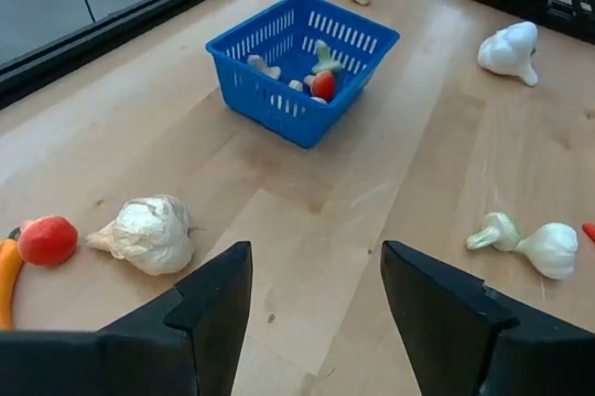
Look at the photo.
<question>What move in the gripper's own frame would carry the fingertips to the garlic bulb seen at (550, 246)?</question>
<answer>Right by 17.1 centimeters, then down by 5.7 centimeters, then forward by 12.1 centimeters.</answer>
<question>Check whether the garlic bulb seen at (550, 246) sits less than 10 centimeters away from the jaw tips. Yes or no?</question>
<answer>No.</answer>
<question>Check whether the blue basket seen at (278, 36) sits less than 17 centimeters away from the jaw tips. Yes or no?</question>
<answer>No.</answer>
